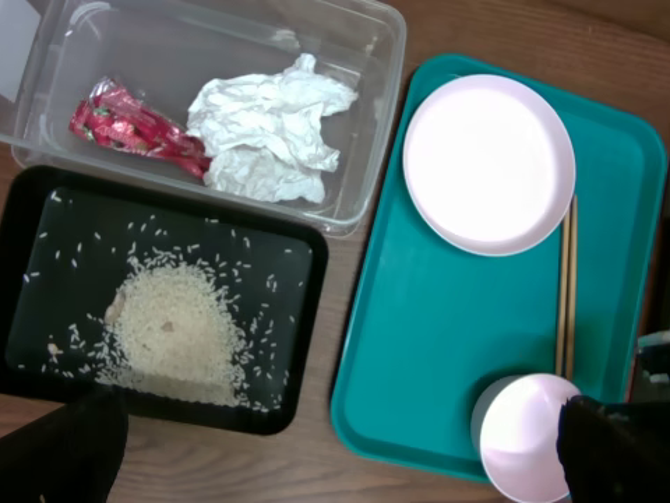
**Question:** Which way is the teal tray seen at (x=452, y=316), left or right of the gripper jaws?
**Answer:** right

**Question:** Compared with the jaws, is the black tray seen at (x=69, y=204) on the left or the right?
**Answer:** left

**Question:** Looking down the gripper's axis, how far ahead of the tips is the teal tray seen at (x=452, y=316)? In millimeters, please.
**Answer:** 318 mm

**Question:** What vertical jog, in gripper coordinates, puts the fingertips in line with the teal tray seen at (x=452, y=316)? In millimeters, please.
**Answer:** down by 190 mm

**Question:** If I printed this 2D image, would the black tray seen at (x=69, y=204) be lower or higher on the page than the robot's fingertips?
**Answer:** higher

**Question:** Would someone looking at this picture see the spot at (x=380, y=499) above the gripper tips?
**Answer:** no

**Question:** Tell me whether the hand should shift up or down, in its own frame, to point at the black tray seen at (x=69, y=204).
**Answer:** down

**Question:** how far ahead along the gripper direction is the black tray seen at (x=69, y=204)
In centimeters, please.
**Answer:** 31.5 cm

